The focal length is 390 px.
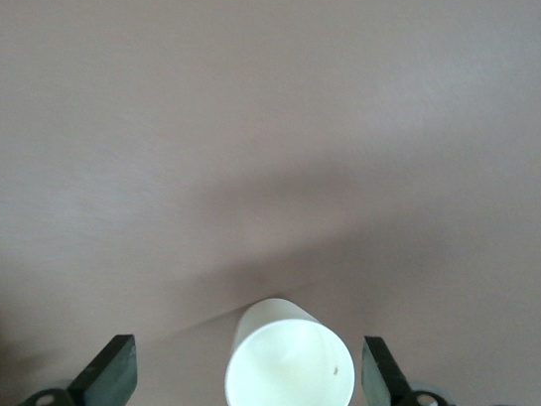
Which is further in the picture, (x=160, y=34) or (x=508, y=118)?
(x=508, y=118)

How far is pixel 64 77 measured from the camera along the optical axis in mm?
285

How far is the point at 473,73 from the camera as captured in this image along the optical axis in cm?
32.6

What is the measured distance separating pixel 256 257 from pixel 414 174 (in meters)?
0.149

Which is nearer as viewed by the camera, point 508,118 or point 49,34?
point 49,34

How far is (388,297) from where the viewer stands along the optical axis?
32.2 centimetres

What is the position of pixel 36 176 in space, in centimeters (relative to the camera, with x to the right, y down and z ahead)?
(-17.3, -2.0, 28.4)

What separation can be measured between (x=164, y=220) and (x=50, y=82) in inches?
5.13

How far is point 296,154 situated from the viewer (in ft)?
1.012

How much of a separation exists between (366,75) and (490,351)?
0.265 metres

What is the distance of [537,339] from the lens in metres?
0.341

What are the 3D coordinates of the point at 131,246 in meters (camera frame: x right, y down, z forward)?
(-0.107, 0.034, 0.294)

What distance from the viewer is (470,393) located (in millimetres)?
334

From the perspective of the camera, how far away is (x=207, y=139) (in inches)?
11.79

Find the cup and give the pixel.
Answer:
(291,385)

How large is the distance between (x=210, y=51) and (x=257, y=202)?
122mm

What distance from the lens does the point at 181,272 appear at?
0.300 m
